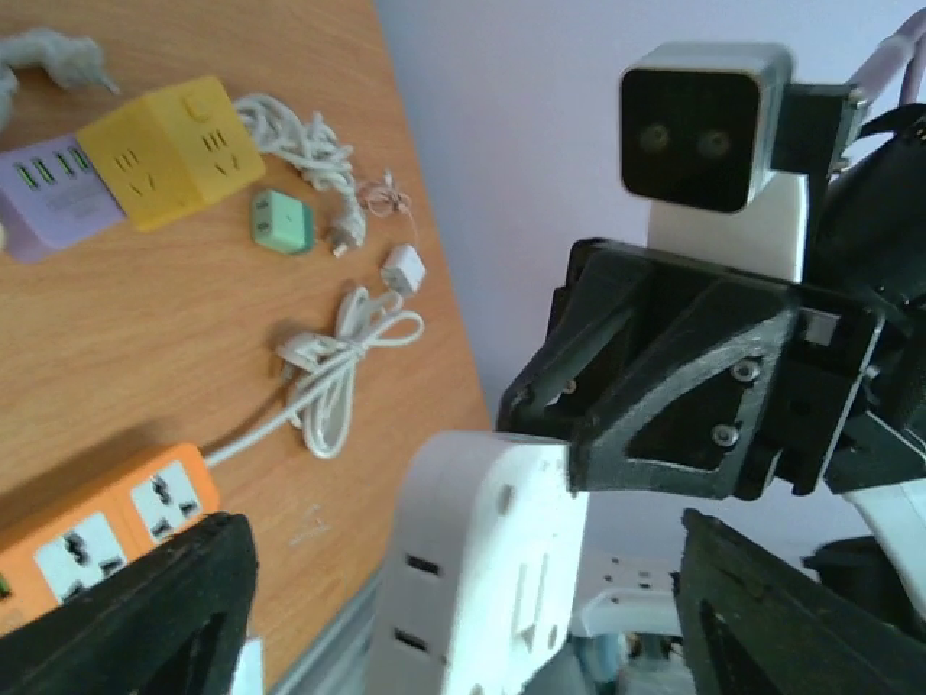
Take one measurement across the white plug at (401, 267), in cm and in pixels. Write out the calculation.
True span: about 4.6 cm
Edge pixels: (388, 259), (423, 280)
Span in pixels = sqrt((423 - 388)^2 + (280 - 259)^2) = 41 px
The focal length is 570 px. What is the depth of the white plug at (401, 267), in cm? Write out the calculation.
Distance = focal length * true span / span in pixels = 570 * 4.6 / 41 = 64.0 cm
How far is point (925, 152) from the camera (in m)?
0.200
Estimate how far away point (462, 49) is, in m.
0.720
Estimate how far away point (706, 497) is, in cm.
16.7
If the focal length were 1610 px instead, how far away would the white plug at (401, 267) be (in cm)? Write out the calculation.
Distance = focal length * true span / span in pixels = 1610 * 4.6 / 41 = 180.6 cm
